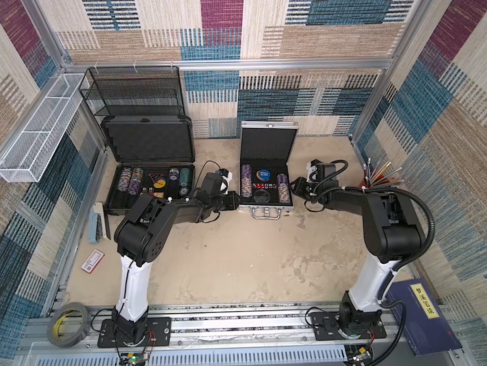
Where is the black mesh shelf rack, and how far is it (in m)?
(118, 91), 1.055 m
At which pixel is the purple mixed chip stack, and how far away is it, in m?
(134, 186), 1.021 m
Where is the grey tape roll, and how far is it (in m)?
(81, 308), 0.771 m
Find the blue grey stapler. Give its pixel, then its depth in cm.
(97, 222), 93.9 cm
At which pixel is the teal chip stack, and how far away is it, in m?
(185, 173), 1.059 m
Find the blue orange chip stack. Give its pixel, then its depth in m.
(122, 185), 1.022 m
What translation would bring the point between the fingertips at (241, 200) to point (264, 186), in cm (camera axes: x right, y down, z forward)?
9.5, -4.9, 4.8
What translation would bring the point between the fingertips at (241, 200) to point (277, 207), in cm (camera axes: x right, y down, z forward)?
13.1, 2.4, -2.2
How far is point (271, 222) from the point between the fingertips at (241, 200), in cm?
13.8
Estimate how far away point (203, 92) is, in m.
1.080
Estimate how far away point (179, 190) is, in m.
1.027
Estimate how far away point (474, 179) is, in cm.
68.0
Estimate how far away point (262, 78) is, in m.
1.038
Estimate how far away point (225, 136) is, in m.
1.262
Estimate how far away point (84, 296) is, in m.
0.820
